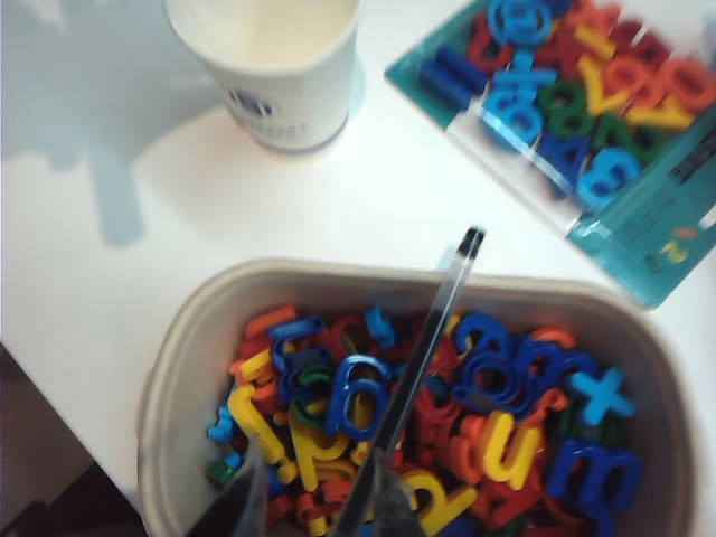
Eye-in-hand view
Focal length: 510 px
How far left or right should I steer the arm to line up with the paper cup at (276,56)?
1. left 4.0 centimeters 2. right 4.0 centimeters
1.
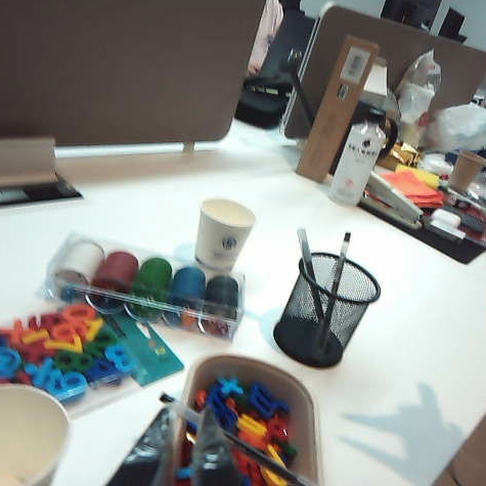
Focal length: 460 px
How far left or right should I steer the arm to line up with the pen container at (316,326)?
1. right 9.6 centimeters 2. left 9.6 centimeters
1.
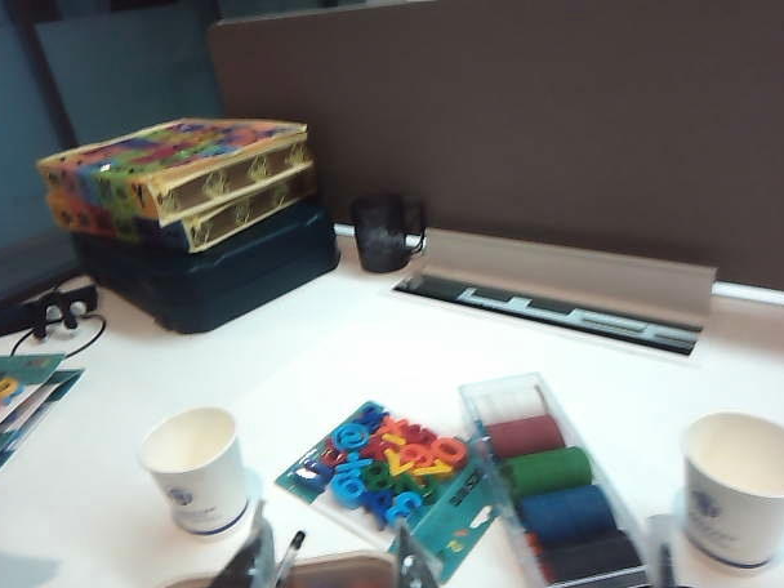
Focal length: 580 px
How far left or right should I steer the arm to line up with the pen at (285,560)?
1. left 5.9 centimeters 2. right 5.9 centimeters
1.
